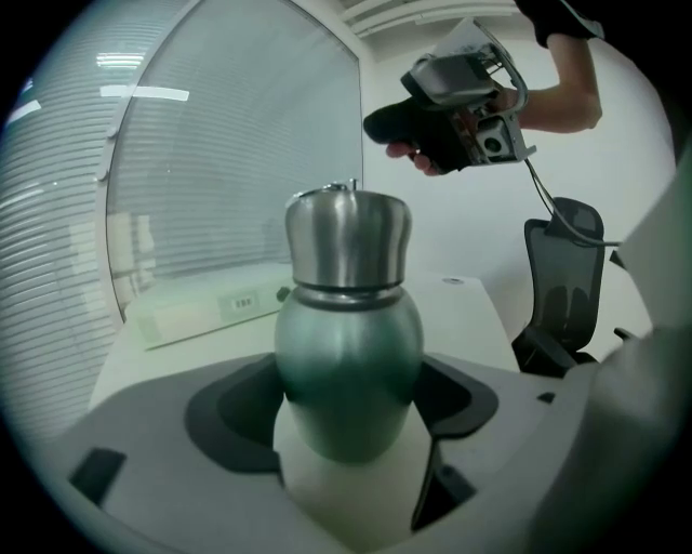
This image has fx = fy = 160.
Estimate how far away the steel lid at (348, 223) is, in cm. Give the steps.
Real span ≈ 4.5 cm
Edge pixels: (348, 186), (348, 291)
Span in pixels = 291 − 186 = 105 px
Distance from the camera = focal length × real span / span in pixels = 160 × 4.5 / 105 = 6.9 cm
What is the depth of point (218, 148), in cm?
32.0
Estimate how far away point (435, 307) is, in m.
0.276
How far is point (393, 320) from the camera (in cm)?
7.4
